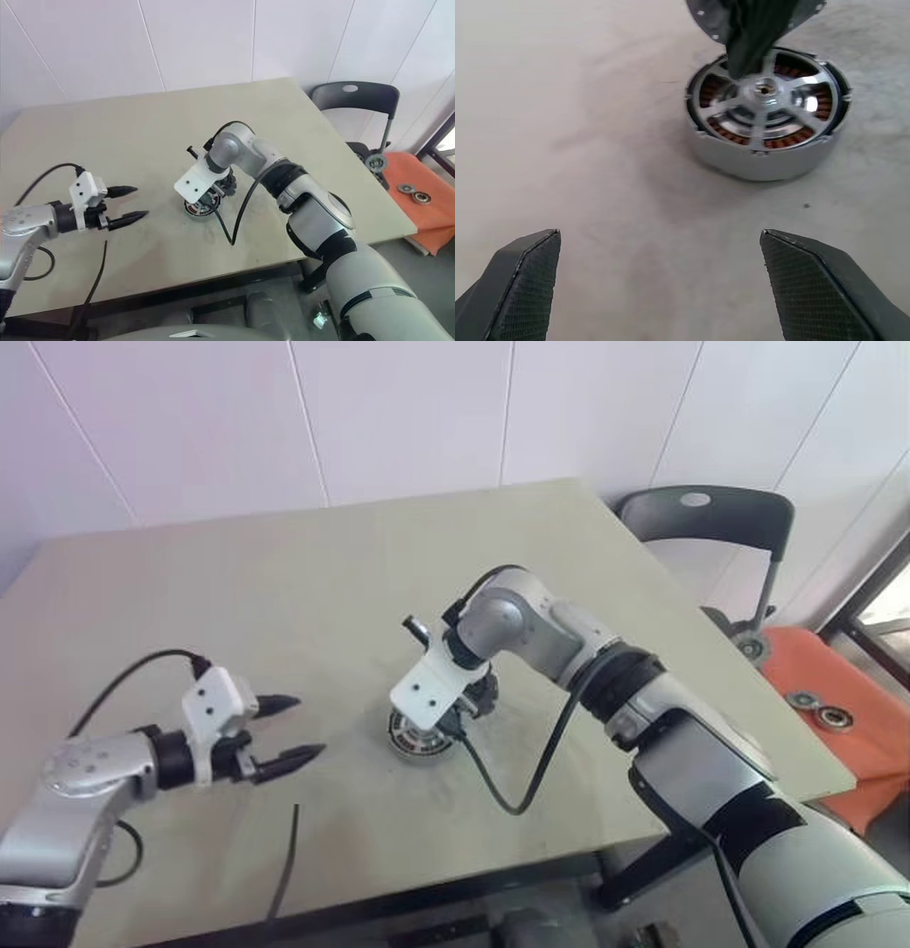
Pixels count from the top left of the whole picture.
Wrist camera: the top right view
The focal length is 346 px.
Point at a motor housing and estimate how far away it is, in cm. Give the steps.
Pixel: (763, 153)
Opposite edges: (689, 122), (849, 106)
Span in the image = √((849 − 689)² + (122 − 106)²) = 161 px
Actual span ≈ 7.3 cm
Depth = focal length × actual span / span in the image = 346 × 7.3 / 161 = 15.7 cm
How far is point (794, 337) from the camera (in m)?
0.08
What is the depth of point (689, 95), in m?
0.18
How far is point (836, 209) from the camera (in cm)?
16.9
